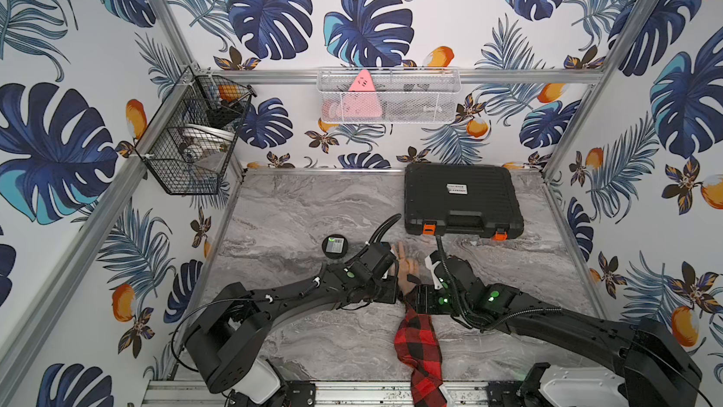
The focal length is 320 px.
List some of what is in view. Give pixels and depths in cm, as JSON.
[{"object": "black wire basket", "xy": [186, 148], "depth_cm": 85.2}, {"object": "black plastic tool case", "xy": [473, 200], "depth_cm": 106.5}, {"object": "pink triangular object", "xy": [362, 95], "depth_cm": 94.1}]
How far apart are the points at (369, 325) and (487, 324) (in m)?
0.377
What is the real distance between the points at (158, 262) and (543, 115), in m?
1.230
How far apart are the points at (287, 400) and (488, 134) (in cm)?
101.1
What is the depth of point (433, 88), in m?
0.966
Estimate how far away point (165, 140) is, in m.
0.780
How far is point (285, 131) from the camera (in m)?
1.146
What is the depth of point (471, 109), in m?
1.067
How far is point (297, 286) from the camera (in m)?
0.547
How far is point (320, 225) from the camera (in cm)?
108.6
